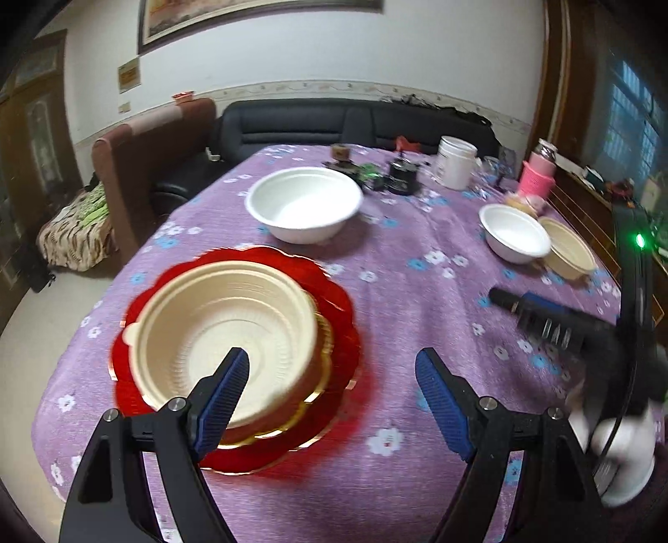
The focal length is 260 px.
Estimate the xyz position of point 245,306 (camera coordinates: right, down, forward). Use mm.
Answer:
(-82, 23, 229)

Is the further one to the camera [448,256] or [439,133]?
[439,133]

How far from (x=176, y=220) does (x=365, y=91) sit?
157.6 centimetres

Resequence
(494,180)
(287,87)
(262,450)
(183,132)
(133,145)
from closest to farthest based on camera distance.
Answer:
(262,450)
(494,180)
(133,145)
(183,132)
(287,87)

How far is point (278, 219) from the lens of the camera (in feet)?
1.163

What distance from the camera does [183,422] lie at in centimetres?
6.3

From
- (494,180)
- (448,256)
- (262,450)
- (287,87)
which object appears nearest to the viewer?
(262,450)

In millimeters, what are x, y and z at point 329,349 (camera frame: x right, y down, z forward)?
(-3, 51, 189)

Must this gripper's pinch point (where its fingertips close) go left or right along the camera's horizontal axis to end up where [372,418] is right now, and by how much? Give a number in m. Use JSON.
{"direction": "right", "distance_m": 0.030}

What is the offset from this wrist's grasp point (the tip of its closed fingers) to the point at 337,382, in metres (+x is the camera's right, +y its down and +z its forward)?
(0.003, 0.032, 0.031)

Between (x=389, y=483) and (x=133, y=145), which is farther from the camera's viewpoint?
(x=133, y=145)

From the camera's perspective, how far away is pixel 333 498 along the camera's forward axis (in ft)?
0.420

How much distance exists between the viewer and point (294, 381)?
14.3cm

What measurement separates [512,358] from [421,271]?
15.3 cm

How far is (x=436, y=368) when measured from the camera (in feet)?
0.313

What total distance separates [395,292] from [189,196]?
121.2 cm

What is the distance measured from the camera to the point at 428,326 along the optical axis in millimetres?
244

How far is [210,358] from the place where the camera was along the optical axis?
0.199m

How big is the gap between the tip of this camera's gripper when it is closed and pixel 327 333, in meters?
0.068

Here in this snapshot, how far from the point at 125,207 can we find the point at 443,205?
53.25 inches

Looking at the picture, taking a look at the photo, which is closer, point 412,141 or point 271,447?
point 271,447

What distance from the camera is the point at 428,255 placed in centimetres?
32.6

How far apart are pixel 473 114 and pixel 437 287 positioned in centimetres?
167.9

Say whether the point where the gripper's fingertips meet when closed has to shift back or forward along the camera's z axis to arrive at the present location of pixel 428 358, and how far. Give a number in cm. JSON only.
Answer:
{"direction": "back", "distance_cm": 2.7}

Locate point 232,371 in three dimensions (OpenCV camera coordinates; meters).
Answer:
(-0.041, 0.036, 0.094)

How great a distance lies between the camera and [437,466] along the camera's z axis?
14.4cm

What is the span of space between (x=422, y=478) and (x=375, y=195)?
1.435 feet
